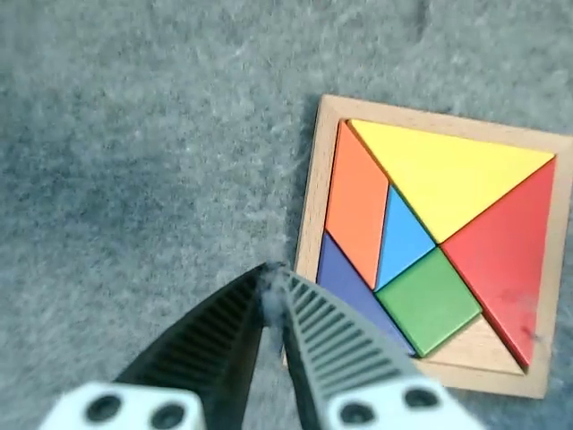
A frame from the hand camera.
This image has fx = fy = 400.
<question>I want to know how far the wooden tray at [309, 207] is from the camera.
A) 18 cm B) 8 cm C) 4 cm</question>
<answer>A)</answer>
<question>I want to know how far the spot at pixel [44, 304] is from the camera.
A) 18 cm B) 38 cm</question>
<answer>A)</answer>
<question>I want to know how far the spot at pixel [445, 184] is from the camera.
A) 8 cm B) 18 cm C) 12 cm</question>
<answer>B)</answer>
<question>I want to know how far the spot at pixel [166, 266] is from the camera.
A) 63 cm B) 34 cm C) 18 cm D) 118 cm</question>
<answer>C)</answer>
